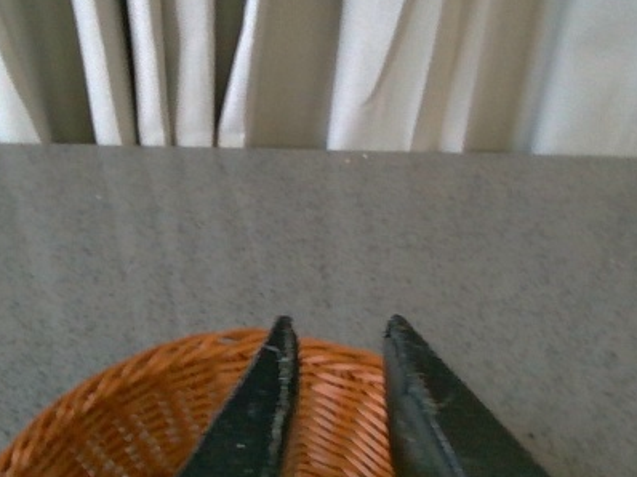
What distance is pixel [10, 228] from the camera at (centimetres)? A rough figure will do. About 48 centimeters.
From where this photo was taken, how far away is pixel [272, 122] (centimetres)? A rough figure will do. I'd say 57 centimeters.
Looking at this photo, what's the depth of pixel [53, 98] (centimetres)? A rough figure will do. Maybe 57 centimeters.
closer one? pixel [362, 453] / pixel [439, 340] Pixel [362, 453].
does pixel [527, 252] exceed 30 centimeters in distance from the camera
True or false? True
